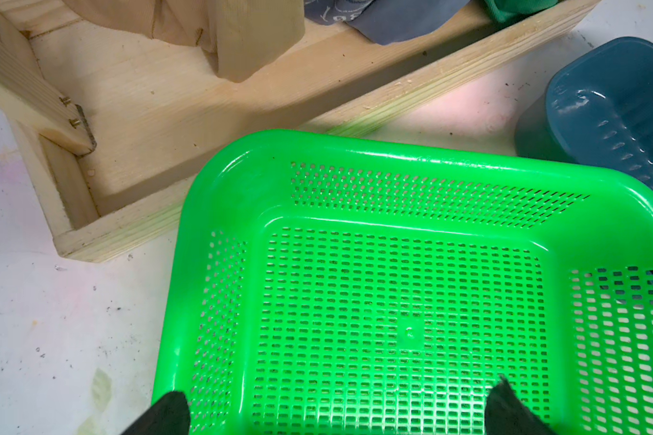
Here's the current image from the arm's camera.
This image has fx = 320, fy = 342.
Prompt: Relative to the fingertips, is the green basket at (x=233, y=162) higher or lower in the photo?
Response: Higher.

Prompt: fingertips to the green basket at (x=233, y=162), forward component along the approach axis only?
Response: 5.8 inches.

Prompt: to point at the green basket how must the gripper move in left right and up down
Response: 2.7 inches to the left, then 0.7 inches up.

